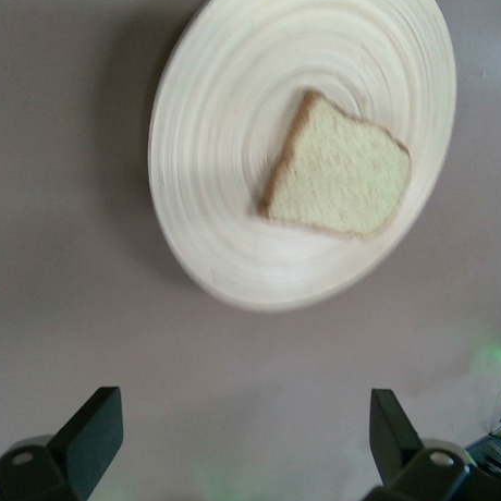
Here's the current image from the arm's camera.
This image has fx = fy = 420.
For a straight-on approach to the bread @ <342, 172>, what lateral and vertical repositioning does the gripper need first (inches)? No need to be exact.
3 inches right / 5 inches up
For a straight-on approach to the plate @ <369, 47>, what lateral and vertical repositioning does the gripper need first (inches)? No need to be exact.
4 inches right / 9 inches up
If the hand keeps moving straight where it points, how far until the fingertips are level with the plate @ <369, 47> (inches)? No need to be exact.
8 inches
Along the gripper's forward direction, how far do the fingertips have left to the bread @ <342, 172> (inches)? No need to be exact.
9 inches
